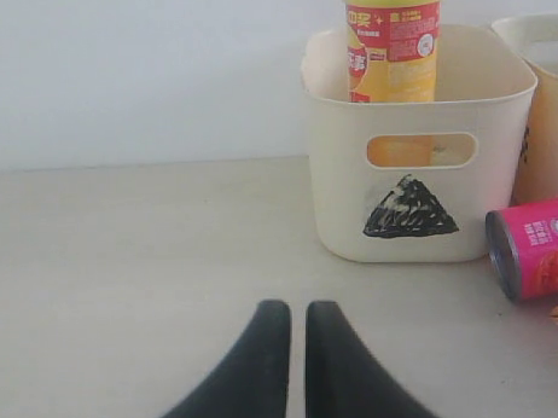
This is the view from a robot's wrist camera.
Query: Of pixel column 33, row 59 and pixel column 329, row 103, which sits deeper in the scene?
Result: pixel column 33, row 59
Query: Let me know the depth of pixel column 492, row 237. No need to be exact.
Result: 0.43 m
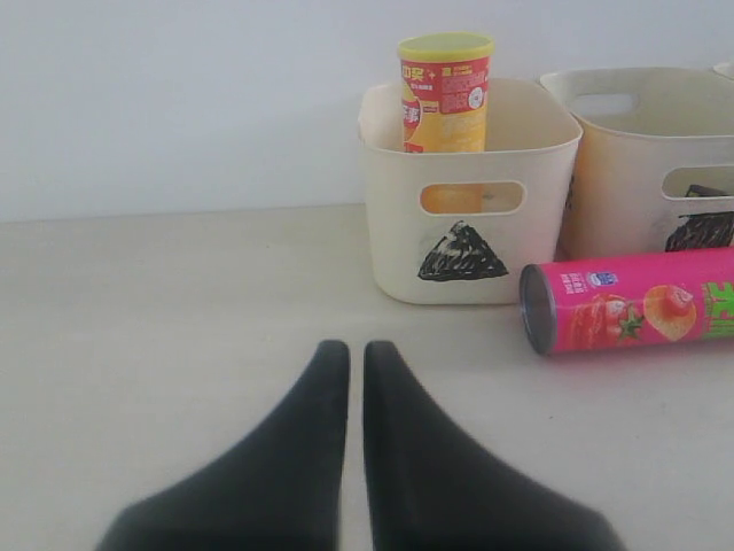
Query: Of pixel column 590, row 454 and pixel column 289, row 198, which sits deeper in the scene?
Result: pixel column 289, row 198
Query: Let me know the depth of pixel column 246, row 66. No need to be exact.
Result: 0.61 m
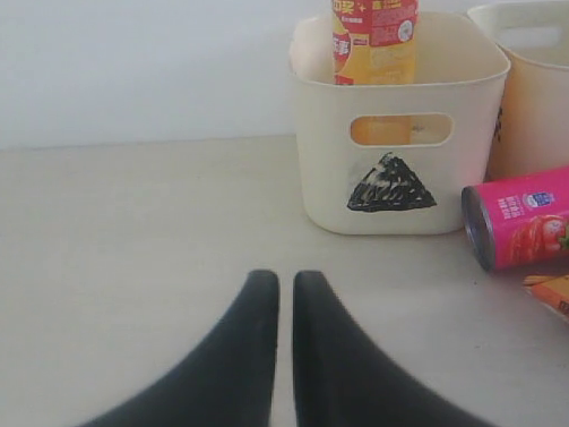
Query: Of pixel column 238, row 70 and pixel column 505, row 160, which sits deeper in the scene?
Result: pixel column 238, row 70
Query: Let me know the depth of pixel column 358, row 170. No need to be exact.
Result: 0.45 m
